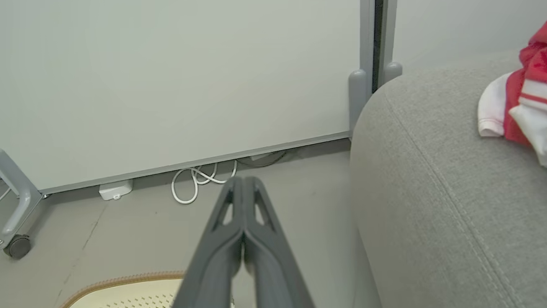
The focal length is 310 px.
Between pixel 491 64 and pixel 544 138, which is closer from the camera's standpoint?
pixel 544 138

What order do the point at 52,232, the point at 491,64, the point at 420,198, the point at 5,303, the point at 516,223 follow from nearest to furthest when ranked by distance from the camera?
the point at 516,223
the point at 420,198
the point at 491,64
the point at 5,303
the point at 52,232

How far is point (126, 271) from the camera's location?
657 millimetres

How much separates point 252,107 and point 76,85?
0.41 metres

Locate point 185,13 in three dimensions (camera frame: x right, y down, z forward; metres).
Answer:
(-0.178, -0.281, 0.606)

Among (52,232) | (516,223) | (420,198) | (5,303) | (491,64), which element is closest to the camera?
(516,223)

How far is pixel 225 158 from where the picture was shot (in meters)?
0.83

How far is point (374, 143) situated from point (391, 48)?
38.0cm

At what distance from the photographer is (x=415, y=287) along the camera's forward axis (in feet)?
0.93

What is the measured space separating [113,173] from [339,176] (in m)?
0.63

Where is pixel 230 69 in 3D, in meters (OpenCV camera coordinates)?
(-0.098, -0.188, 0.684)

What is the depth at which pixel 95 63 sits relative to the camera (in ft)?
2.11

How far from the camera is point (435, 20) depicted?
0.67 m

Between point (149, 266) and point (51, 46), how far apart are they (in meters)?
0.53

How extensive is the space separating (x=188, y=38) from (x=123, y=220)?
0.51 metres

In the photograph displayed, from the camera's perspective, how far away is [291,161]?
0.88 meters

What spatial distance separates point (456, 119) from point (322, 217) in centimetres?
42.5

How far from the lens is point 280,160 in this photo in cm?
89.0

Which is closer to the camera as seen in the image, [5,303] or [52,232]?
[5,303]

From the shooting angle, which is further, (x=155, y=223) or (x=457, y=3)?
(x=155, y=223)

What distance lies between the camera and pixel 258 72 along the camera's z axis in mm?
694

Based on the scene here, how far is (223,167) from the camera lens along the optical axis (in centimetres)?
89.9

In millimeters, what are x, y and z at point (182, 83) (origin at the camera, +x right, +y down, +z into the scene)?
(-210, -162, 691)
